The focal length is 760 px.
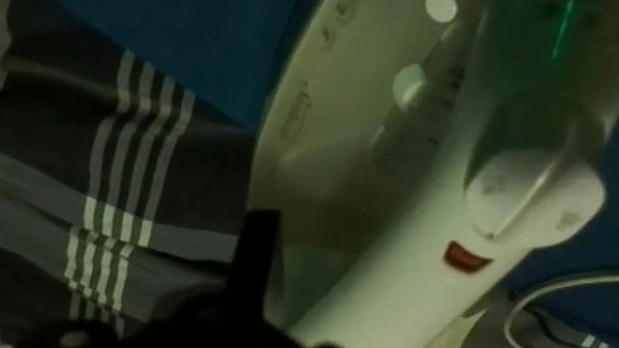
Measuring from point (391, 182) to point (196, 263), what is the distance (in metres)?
0.222

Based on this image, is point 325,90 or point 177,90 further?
point 177,90

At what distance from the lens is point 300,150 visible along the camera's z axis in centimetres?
26.8

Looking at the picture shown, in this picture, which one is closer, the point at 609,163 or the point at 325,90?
the point at 325,90

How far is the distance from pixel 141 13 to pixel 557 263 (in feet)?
0.753

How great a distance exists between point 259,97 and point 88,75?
87 mm

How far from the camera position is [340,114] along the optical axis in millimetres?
251

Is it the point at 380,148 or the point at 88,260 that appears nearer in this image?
the point at 380,148

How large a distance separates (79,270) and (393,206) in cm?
29.4

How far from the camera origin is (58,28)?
34.7cm

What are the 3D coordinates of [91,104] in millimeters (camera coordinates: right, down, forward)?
(-105, -34, 371)

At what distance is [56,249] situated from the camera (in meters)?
0.471

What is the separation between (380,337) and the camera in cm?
20.9

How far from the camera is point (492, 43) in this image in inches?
6.72

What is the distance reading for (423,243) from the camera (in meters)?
0.186

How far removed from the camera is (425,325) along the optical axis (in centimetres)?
20.2

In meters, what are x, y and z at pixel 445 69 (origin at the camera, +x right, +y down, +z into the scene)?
(0.039, -0.030, 0.215)
